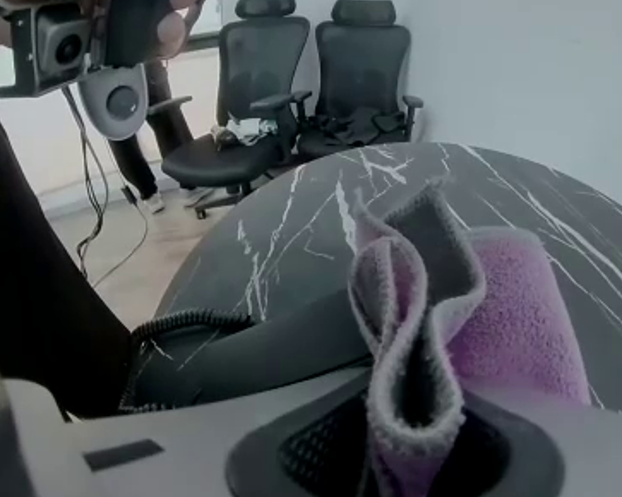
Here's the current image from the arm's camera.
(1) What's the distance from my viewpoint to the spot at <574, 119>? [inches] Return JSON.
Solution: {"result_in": 14.5}
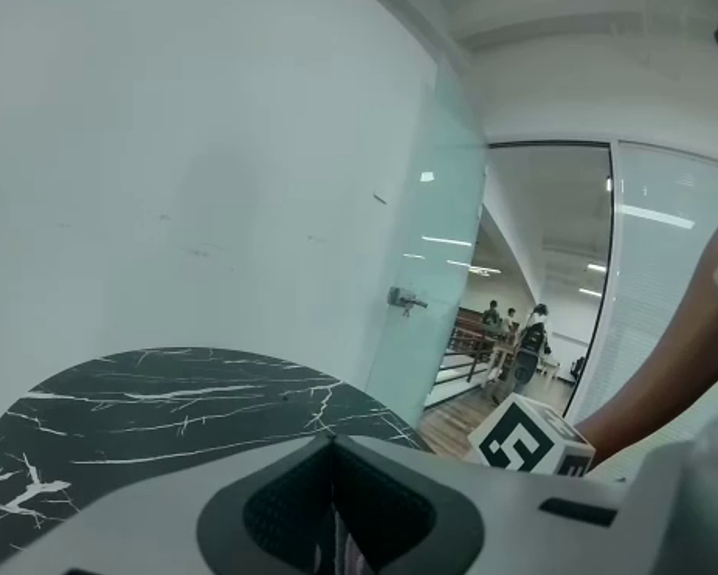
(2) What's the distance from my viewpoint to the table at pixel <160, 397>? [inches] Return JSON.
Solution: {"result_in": 12.5}
